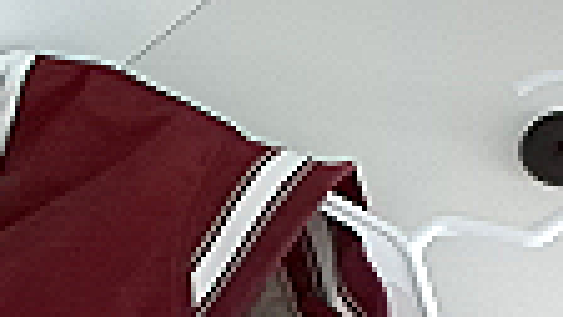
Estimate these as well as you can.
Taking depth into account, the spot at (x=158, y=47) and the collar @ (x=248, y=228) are 20.3cm apart.
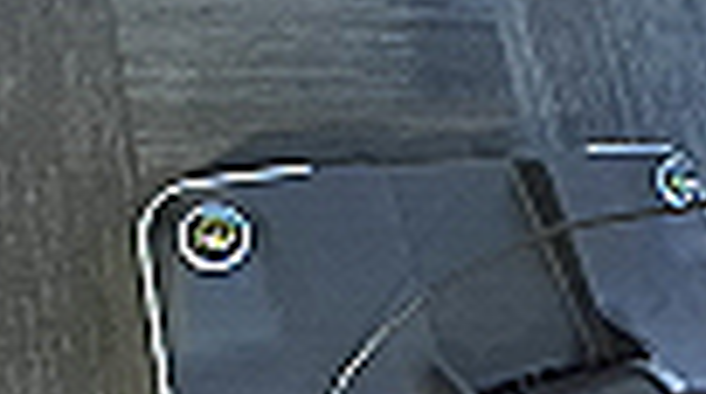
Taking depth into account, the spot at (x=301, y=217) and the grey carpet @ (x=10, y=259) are 37.2cm apart.
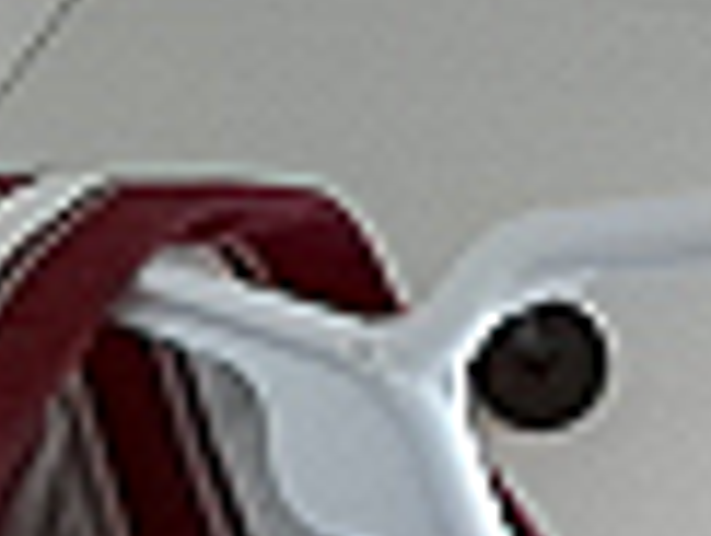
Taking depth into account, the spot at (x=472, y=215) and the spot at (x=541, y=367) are 5.9cm apart.
